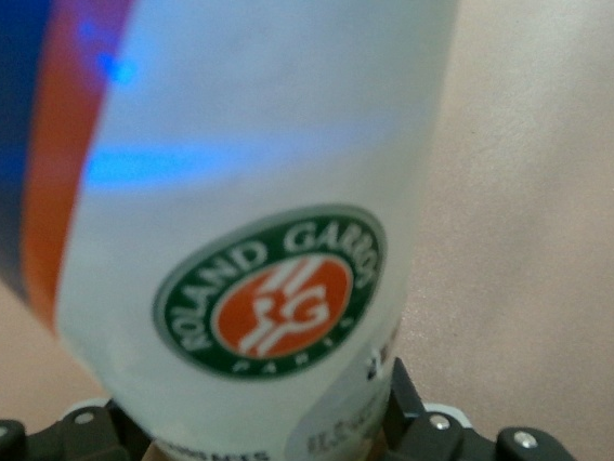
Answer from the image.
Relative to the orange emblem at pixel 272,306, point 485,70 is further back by 23.9 cm.
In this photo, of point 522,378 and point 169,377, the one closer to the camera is point 169,377.
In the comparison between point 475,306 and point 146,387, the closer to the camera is point 146,387.
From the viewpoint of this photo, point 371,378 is 10.5 cm away.
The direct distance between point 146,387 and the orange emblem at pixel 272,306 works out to 3.3 cm.
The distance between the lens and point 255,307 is 7.1 cm.
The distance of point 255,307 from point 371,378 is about 4.8 cm.
